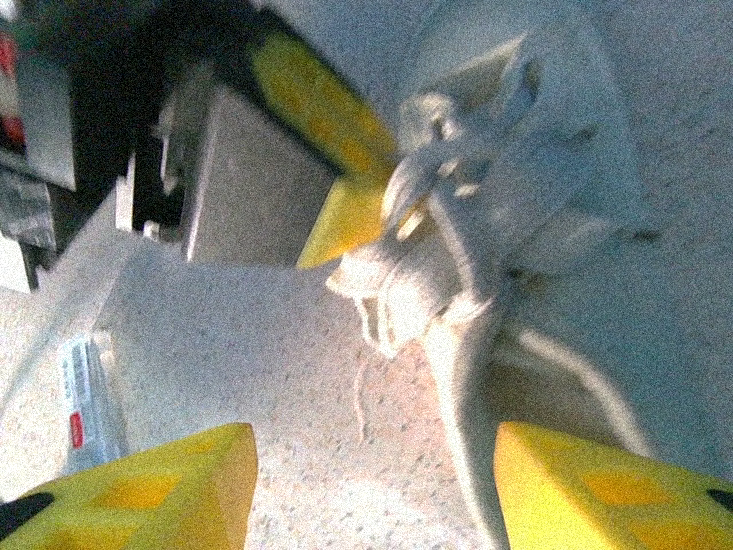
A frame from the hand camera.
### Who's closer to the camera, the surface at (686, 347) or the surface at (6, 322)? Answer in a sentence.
That's the surface at (686, 347).

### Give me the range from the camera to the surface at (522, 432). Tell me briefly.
Close to 83 millimetres.

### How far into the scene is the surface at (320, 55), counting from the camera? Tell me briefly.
Roughly 136 millimetres.

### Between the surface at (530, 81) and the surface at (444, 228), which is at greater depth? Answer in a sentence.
My answer is the surface at (530, 81).

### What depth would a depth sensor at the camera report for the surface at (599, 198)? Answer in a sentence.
It's roughly 137 millimetres from the lens.

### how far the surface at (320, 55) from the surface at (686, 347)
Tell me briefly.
roughly 166 millimetres

